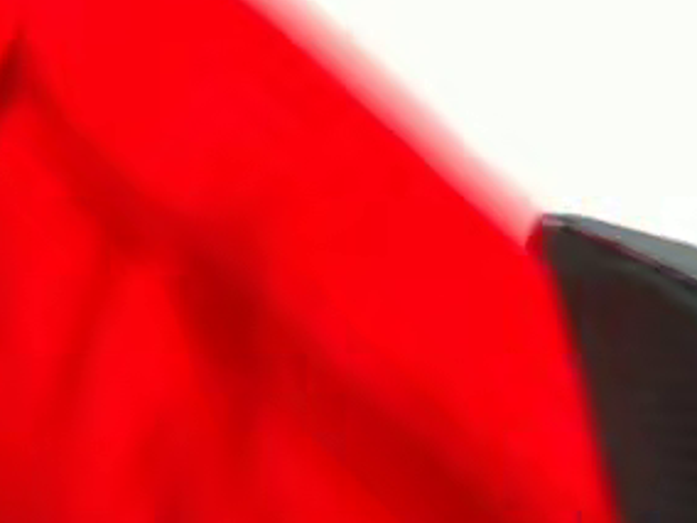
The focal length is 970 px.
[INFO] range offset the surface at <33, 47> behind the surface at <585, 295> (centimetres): 15
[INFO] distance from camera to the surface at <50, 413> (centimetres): 19
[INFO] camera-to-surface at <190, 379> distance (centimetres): 20
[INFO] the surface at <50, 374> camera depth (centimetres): 20
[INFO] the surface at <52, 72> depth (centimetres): 24
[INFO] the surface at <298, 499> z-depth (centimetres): 19
